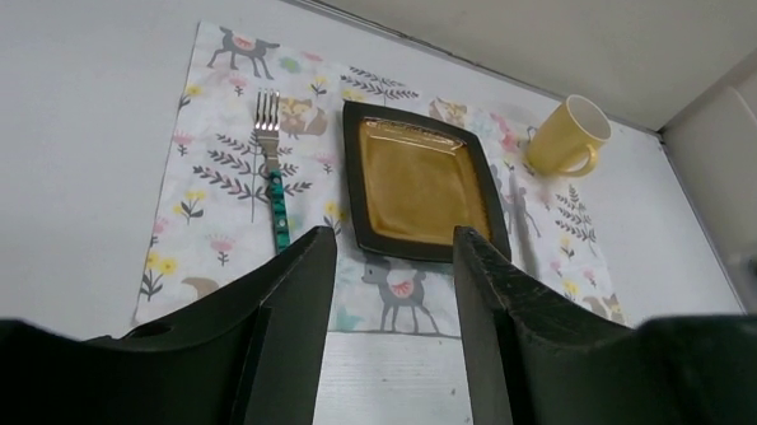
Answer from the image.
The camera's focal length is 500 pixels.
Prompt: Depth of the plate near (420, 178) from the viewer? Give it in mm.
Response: 587 mm.

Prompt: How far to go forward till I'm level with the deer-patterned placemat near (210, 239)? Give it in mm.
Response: 149 mm.

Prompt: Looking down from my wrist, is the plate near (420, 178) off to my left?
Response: No.

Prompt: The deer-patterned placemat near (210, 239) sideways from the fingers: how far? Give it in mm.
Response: Left by 167 mm.

